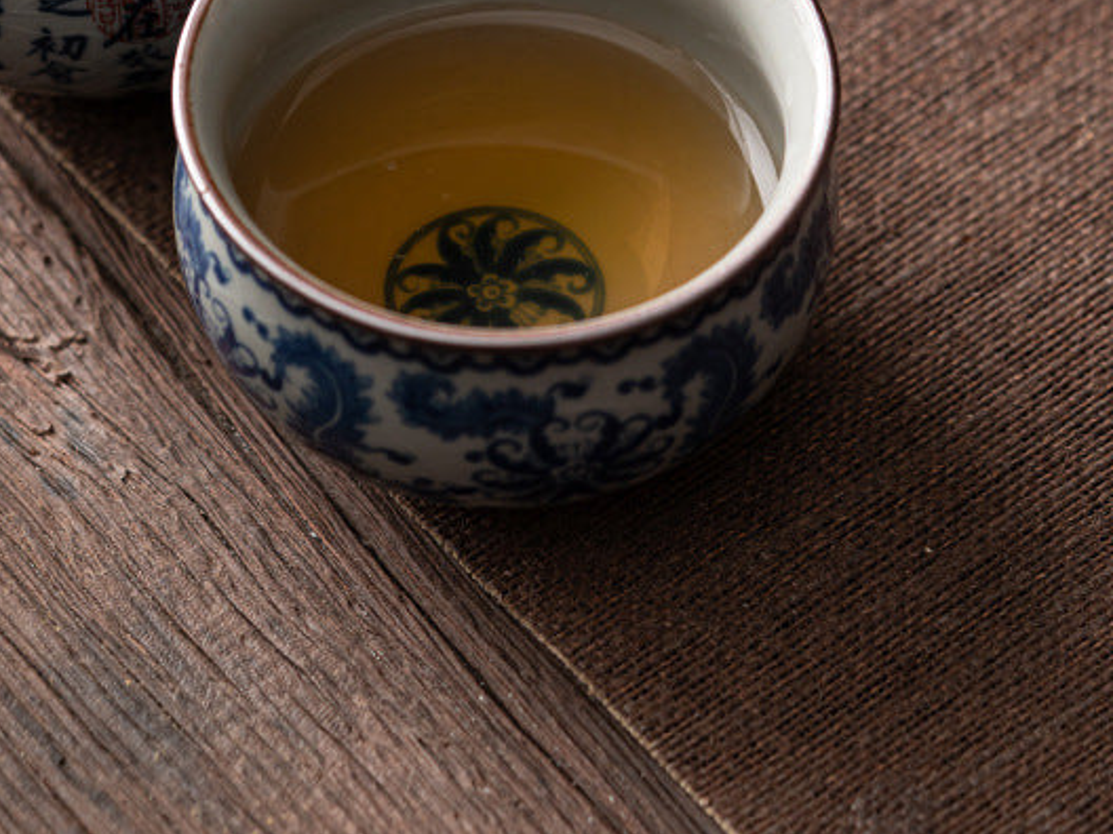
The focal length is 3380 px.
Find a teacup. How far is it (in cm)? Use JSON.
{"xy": [490, 371], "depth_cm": 33.3}
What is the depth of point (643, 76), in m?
0.383
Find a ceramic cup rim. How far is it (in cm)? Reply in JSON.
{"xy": [506, 338], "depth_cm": 33.1}
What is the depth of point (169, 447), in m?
0.384
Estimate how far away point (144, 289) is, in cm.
40.0
